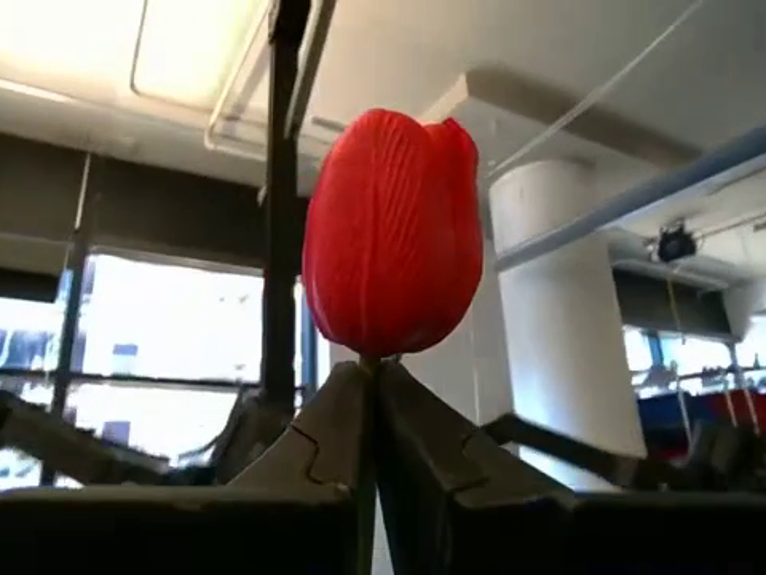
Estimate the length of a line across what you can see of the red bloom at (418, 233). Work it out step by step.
Real size ≈ 3.5 cm
Edges: (305, 233), (481, 233)
Size in the image = 481 - 305 = 176 px
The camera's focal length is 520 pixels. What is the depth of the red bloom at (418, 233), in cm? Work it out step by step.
Depth = focal length · real size / size in the image = 520 · 3.5 / 176 = 10.3 cm
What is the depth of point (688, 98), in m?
2.555
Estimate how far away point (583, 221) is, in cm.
253.9
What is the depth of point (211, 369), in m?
3.521
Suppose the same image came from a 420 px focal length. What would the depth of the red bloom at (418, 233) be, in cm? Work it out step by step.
Depth = focal length · real size / size in the image = 420 · 3.5 / 176 = 8.4 cm
